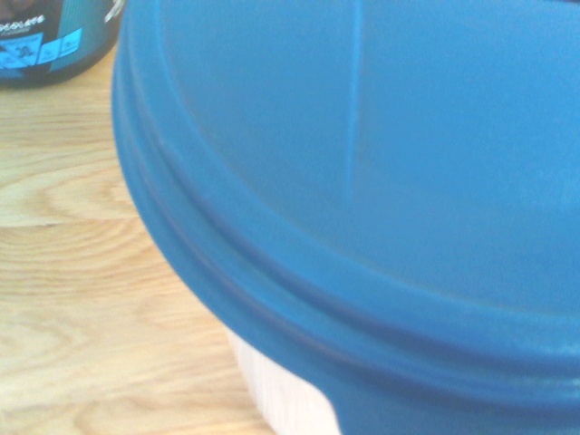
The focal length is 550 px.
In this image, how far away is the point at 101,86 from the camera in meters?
0.33

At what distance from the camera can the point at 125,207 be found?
30.2cm

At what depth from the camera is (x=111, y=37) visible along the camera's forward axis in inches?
12.94
